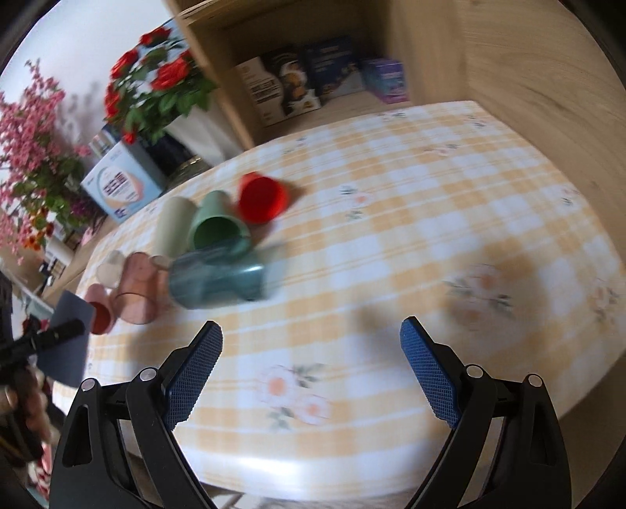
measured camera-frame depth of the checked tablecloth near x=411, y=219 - 25.6 cm
